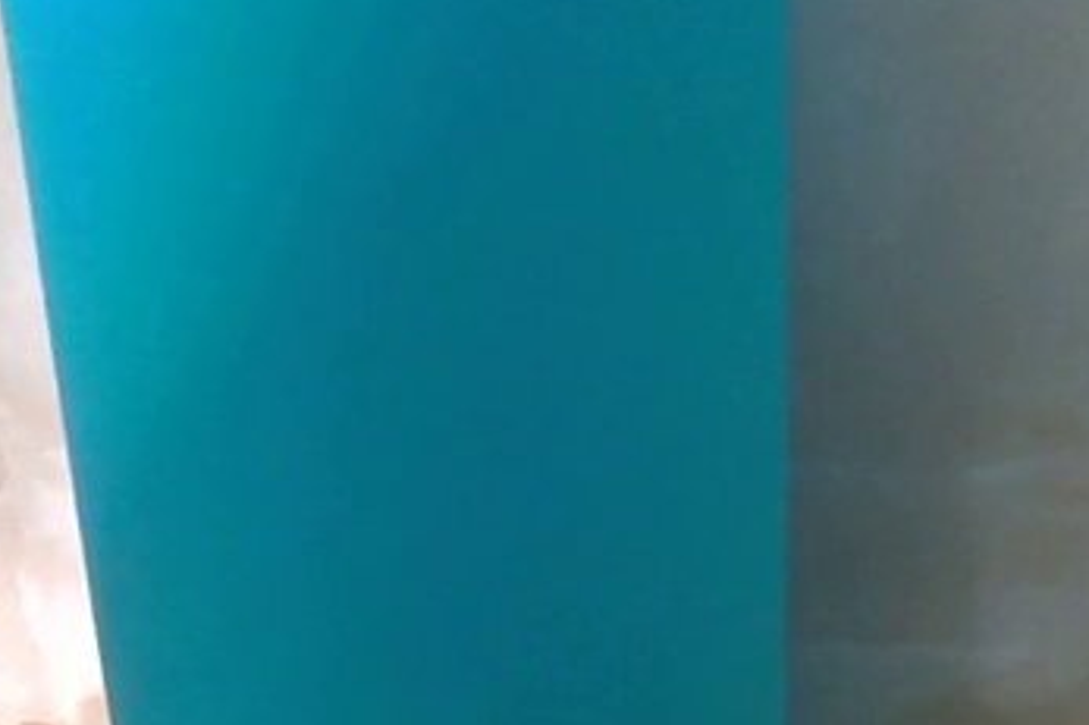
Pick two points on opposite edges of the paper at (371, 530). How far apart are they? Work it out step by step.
Real span ≈ 4.4 cm
Edges: (83, 530), (786, 530)
Span in the image = 786 − 83 = 703 px
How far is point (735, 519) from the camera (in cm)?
7.2
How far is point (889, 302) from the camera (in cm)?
8.0
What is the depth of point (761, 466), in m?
0.07
